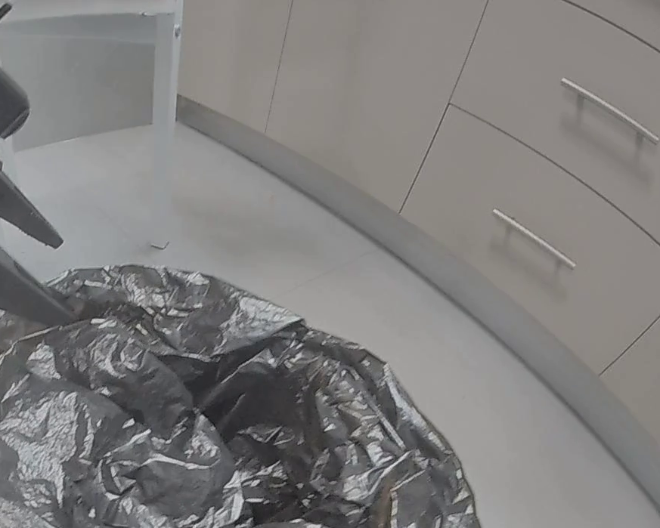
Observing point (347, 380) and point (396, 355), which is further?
point (396, 355)

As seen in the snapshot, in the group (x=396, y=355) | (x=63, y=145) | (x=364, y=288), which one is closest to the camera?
(x=396, y=355)

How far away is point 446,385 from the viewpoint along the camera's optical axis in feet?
2.066

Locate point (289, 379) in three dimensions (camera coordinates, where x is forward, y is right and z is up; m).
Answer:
(0.219, -0.021, -0.066)

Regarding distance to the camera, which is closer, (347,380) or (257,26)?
(347,380)

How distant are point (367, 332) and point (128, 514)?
21.89 inches

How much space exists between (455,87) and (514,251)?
0.915 feet

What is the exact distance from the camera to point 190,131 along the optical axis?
1.141m

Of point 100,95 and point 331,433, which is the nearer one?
point 331,433

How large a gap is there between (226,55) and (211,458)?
3.230ft

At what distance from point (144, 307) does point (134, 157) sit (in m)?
0.860

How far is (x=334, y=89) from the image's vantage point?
0.791 metres

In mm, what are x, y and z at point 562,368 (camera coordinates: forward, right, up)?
(705, 444, -169)

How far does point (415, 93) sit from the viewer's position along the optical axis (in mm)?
701

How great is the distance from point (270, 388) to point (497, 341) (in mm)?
671

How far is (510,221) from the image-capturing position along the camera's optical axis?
2.142 ft

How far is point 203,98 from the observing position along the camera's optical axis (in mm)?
1011

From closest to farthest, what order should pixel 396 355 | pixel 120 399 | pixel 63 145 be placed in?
pixel 120 399
pixel 396 355
pixel 63 145

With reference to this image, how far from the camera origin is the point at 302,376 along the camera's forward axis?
0.217 meters

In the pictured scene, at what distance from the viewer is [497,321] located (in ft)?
2.546

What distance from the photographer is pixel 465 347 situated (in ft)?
2.381

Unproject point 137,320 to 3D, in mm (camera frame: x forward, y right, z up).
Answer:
(205, -109, -30)

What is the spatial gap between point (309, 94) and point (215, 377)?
2.433ft
